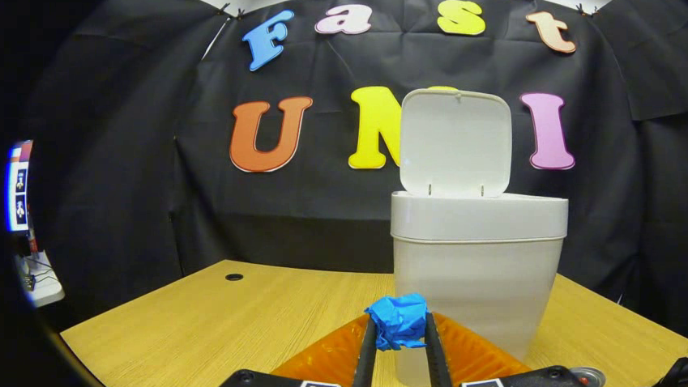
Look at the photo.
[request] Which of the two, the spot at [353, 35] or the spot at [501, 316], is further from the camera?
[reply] The spot at [353, 35]
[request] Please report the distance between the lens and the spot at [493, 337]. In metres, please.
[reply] ~0.209 m
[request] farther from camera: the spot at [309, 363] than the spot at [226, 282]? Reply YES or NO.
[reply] NO
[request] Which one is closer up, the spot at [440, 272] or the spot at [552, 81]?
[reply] The spot at [440, 272]
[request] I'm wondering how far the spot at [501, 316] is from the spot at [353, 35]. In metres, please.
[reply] ~1.070 m
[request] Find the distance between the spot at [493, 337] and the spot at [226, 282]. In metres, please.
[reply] ~0.675 m
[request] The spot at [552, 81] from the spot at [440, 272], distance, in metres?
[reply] ~0.901 m
